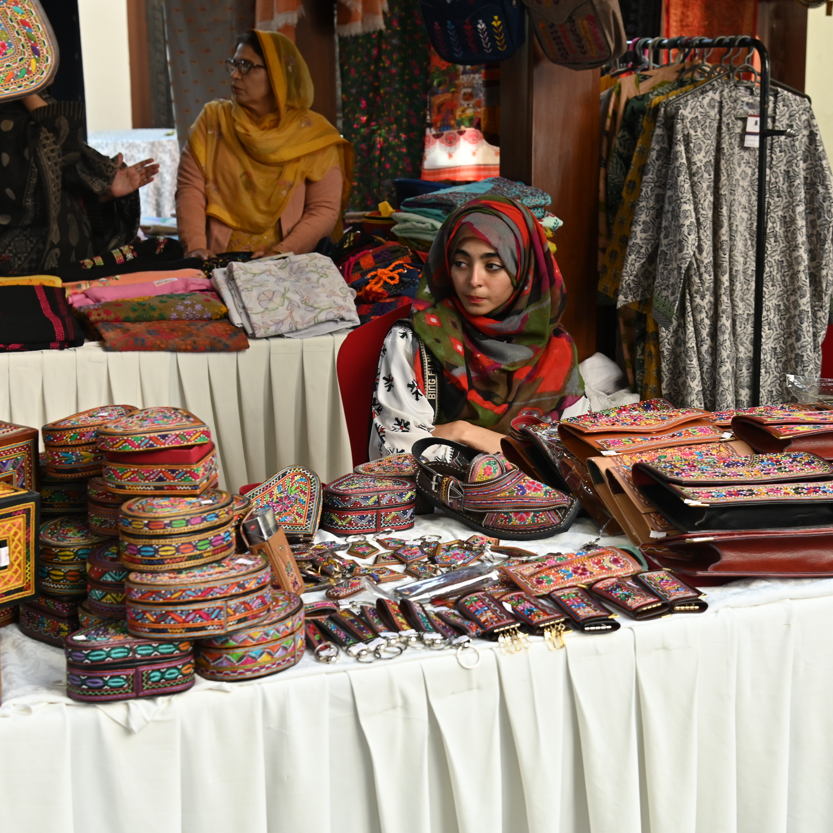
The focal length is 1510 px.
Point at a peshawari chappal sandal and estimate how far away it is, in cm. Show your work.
Pixel: (492, 492)
Edge pixels: (413, 455), (569, 526)
Span in pixels = sqrt((569 - 413)**2 + (526 - 455)**2) = 171 px
Actual span ~ 21.7 cm
Depth = focal length * actual span / span in pixels = 1510 * 21.7 / 171 = 191.6 cm
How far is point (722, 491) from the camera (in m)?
1.752
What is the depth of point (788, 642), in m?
1.710
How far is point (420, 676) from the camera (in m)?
1.591
